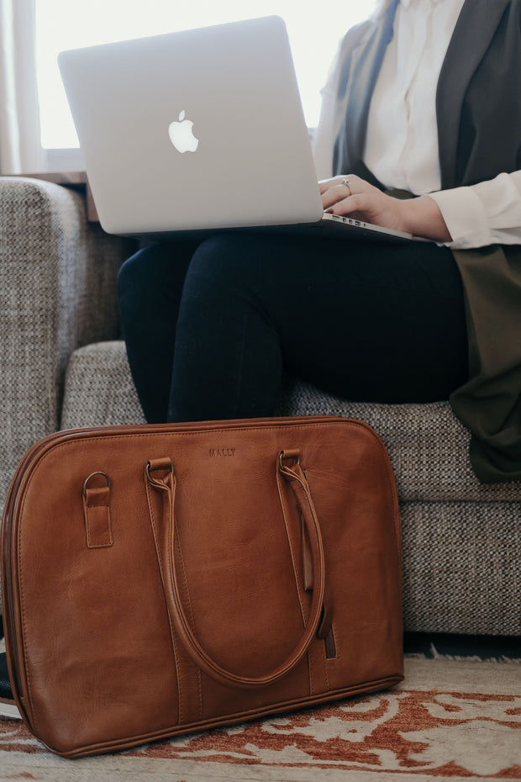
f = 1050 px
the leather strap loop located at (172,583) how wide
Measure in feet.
0.7

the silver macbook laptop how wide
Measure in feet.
1.0

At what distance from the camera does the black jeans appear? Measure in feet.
4.8

